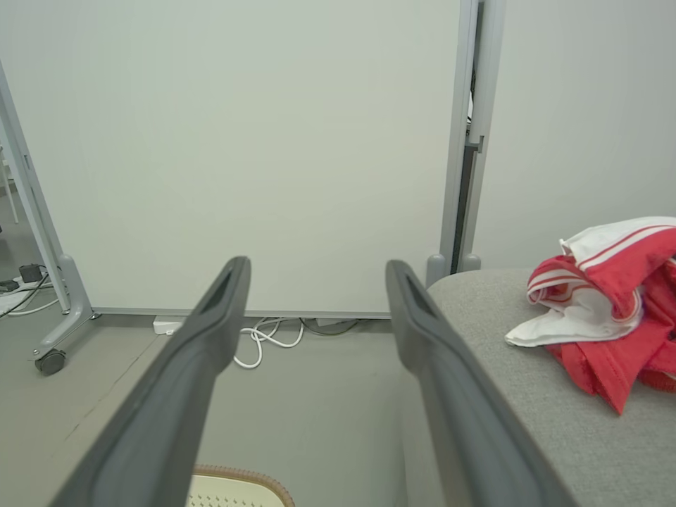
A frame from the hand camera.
For the log: distance between the surface at (506, 335) and the surface at (524, 55), in centimeters?
54.4cm
I'd like the distance from the camera to the surface at (458, 408). Report lengths in centimeters.
6.6cm
What is the Euclidean distance between the surface at (458, 408) and the surface at (180, 347), in centimeters?
5.8cm
How far is the surface at (491, 67) located from the surface at (432, 42), in centimeters?
11.7cm
